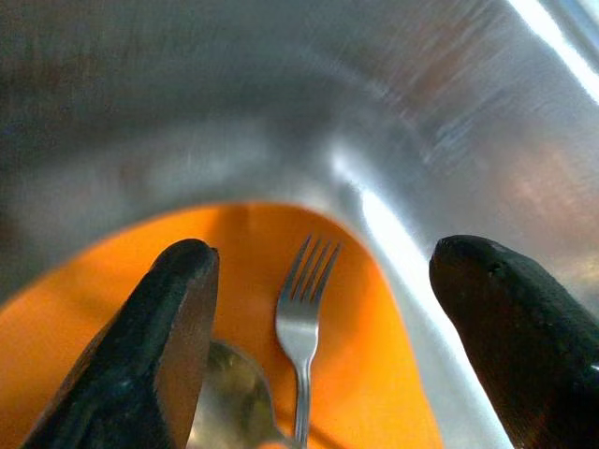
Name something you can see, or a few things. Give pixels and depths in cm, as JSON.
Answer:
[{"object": "fork", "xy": [301, 309], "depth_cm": 18.2}]

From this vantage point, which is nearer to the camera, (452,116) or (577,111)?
(577,111)

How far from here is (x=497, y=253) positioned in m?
0.08

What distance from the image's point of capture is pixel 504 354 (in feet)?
0.23

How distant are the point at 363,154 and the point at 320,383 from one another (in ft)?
0.51

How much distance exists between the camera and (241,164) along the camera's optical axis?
23.6 centimetres

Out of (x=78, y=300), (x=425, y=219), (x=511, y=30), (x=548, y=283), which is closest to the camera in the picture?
(x=548, y=283)

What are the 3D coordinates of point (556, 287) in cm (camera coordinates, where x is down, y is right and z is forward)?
(1.2, 4.7, 6.9)

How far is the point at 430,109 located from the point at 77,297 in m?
0.22

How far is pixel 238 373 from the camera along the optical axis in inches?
5.94

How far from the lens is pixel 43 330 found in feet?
0.40

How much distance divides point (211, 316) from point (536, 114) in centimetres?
20.9

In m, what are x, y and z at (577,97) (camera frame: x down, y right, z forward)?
(-0.064, 0.143, 0.193)

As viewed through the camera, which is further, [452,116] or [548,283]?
[452,116]

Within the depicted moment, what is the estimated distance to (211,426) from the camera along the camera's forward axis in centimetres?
13.8

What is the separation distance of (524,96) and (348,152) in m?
0.11

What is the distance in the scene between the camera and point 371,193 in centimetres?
26.8

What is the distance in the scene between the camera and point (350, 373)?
18.4 cm
